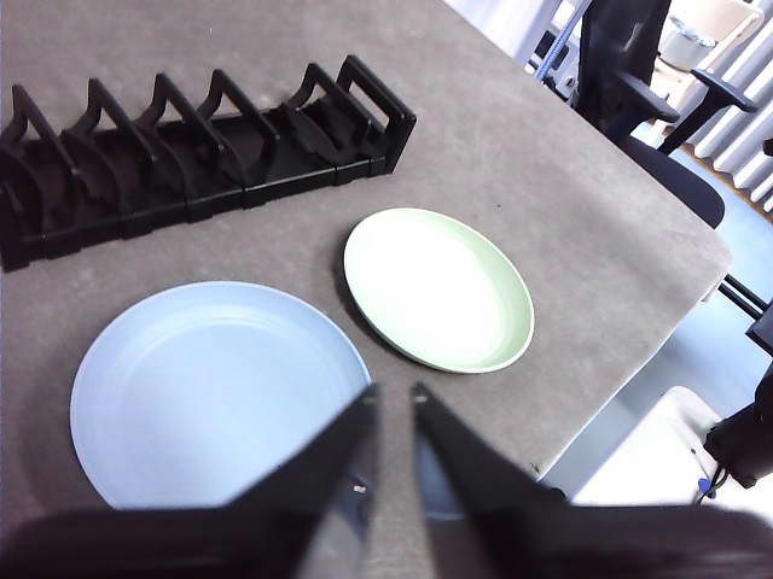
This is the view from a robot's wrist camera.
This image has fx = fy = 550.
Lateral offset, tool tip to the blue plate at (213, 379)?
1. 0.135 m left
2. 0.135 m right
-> 1.
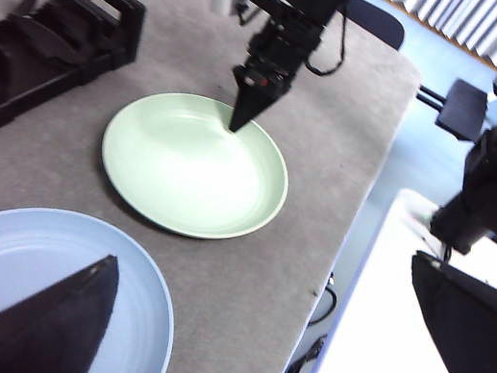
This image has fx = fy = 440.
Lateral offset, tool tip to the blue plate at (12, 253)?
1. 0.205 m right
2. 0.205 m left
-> 2.
